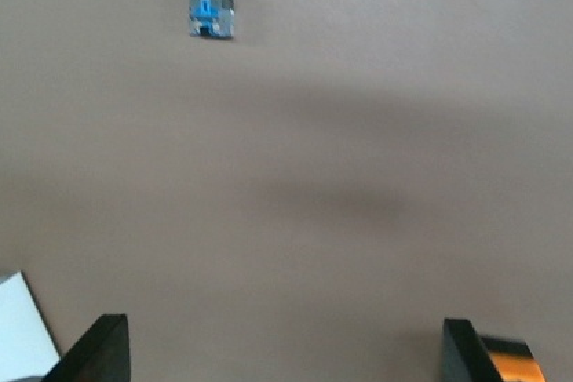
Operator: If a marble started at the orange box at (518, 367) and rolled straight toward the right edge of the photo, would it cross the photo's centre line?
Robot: No
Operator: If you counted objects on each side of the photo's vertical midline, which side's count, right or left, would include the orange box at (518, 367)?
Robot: Right
